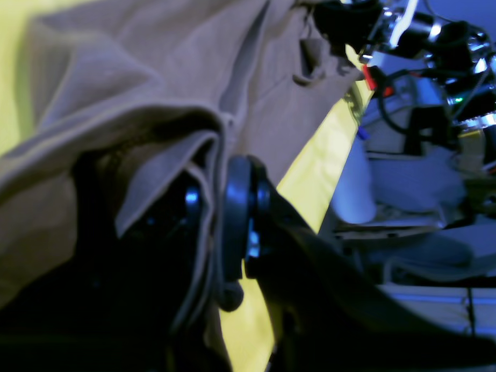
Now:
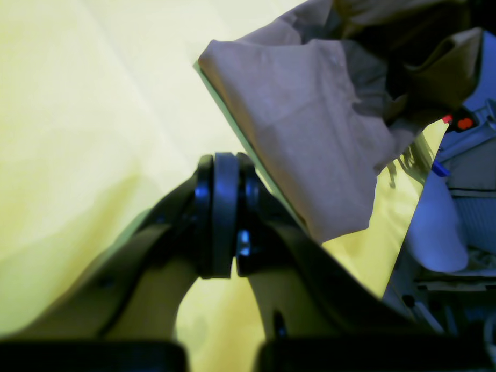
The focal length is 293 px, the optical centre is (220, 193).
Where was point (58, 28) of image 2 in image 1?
out of view
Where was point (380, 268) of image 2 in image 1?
[311, 223]
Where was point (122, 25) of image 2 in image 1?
out of view
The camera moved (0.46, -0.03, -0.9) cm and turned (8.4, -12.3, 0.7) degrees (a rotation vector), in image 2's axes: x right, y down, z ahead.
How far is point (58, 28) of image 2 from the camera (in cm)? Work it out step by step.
Same point in image 1: out of view, so can't triangulate
Depth: about 15.9 cm
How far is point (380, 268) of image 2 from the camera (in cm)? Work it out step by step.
Same point in image 1: (311, 223)
Lens distortion: small
Corrected for the turn = (311, 223) rotated by (-8.4, 12.3, -0.7) degrees = (391, 271)
Parallax in x = 391 - 380 = 11 px
Pixels from centre = 391 - 220 = 171 px
Depth = (focal length * move right - pixels from centre * move ahead) / parallax = (293 * 0.46 - 171 * (-0.9)) / 11 = (134.78 - (-153.9)) / 11 = 288.68 / 11 = 26.2 cm
